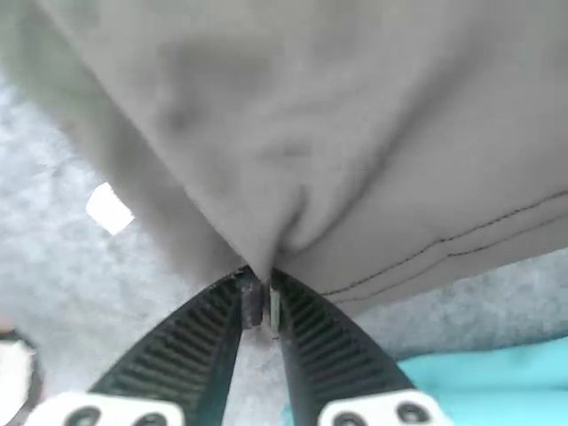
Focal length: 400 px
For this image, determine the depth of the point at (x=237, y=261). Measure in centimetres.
15.3 cm
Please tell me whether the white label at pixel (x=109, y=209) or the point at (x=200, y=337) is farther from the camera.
the white label at pixel (x=109, y=209)
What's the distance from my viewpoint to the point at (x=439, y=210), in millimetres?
129 mm
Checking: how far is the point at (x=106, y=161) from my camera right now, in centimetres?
13.7 cm
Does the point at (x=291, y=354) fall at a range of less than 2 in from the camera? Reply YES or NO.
NO
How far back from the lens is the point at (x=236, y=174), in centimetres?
13.3 cm
